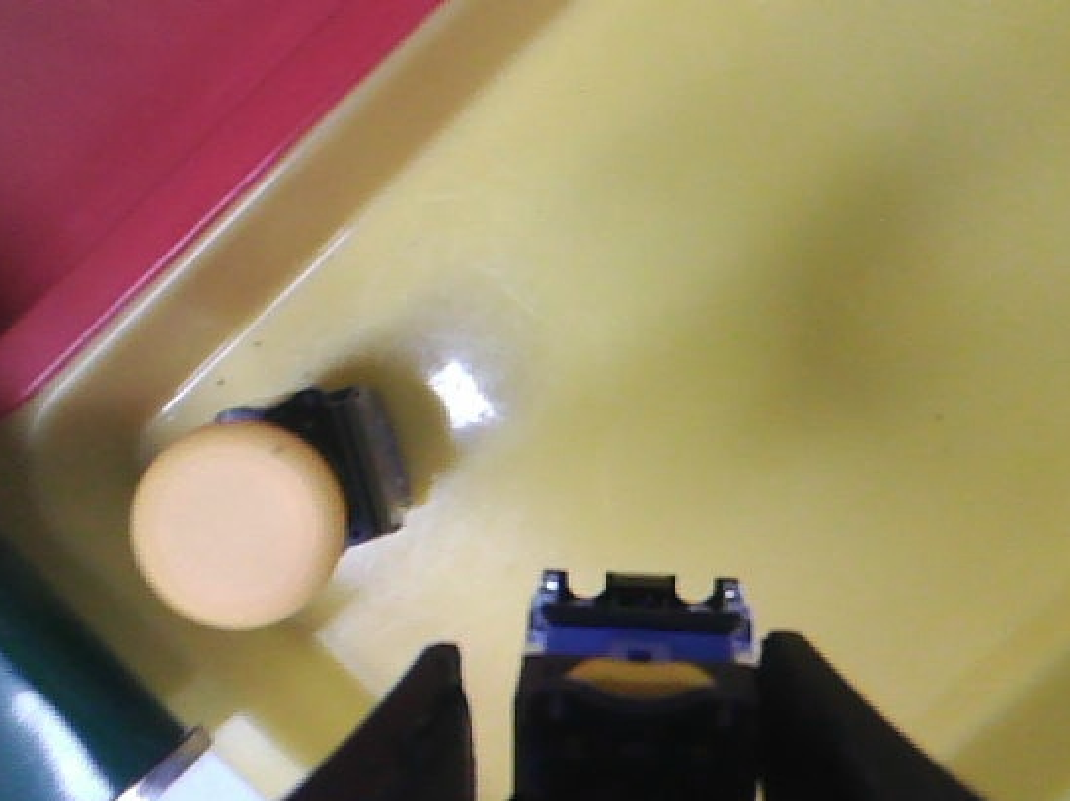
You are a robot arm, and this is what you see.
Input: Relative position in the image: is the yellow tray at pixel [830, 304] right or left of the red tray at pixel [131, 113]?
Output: right
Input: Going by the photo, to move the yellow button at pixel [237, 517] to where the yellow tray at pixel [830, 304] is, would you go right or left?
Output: right
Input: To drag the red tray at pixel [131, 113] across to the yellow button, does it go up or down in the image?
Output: down
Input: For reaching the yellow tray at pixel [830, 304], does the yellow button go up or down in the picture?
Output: up
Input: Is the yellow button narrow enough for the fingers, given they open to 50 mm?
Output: yes
